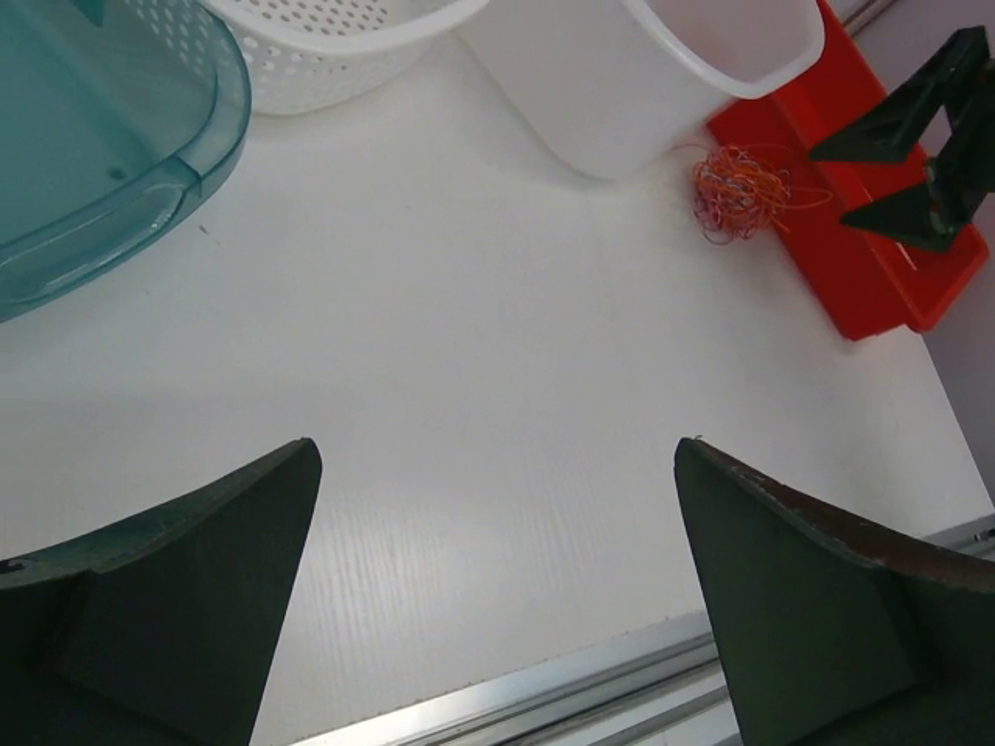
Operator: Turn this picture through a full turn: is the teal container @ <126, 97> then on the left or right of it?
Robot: Left
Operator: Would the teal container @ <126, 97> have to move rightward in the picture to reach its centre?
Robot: Yes
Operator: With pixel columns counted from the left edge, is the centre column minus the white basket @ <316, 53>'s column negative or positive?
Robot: Positive
